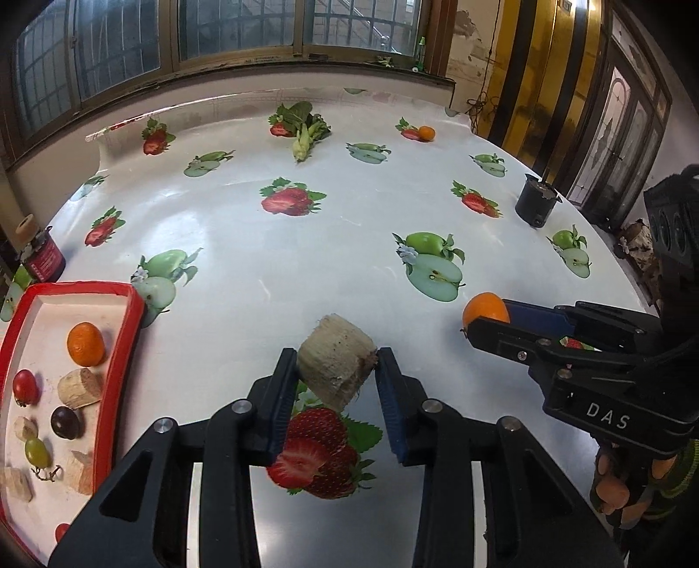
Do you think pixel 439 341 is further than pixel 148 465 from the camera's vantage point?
Yes

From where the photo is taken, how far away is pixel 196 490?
0.370 feet

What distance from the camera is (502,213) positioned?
0.333 meters

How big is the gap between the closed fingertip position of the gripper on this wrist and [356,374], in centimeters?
2.6

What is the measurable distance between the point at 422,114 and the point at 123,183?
0.635 m

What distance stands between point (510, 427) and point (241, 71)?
1.367m

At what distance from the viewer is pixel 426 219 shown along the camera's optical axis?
29.6cm

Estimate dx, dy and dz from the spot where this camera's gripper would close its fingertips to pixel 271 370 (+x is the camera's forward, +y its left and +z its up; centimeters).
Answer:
(4.2, 4.4, -2.2)

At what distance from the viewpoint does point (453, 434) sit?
0.203 feet

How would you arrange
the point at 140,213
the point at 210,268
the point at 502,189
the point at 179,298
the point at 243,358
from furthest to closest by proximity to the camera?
the point at 502,189, the point at 140,213, the point at 210,268, the point at 179,298, the point at 243,358

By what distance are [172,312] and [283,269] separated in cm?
10.3

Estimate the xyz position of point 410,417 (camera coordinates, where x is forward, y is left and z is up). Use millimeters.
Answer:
(73, -23, -40)

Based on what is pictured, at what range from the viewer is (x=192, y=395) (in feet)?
0.506

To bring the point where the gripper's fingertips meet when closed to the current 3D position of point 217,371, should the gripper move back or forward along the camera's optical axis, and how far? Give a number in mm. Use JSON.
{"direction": "forward", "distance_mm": 37}

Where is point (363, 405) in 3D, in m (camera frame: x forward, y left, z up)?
(0.162, -0.018, -0.077)

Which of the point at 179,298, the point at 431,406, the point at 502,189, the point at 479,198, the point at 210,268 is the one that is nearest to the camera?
the point at 431,406

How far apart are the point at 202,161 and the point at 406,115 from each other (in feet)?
1.447

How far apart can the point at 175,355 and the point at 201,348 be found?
0.88 inches

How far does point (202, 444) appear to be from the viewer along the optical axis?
0.061 metres

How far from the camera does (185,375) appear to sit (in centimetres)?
16.2

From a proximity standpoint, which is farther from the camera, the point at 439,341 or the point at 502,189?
the point at 502,189

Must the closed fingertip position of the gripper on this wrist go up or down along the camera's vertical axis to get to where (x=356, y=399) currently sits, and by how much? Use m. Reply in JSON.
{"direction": "down", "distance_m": 0.039}

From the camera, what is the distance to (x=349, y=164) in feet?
1.208

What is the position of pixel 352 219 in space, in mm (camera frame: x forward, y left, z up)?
(281, -18, 71)

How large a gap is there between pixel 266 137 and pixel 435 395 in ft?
1.579

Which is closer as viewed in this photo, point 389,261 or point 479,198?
point 389,261

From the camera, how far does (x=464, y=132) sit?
540 millimetres
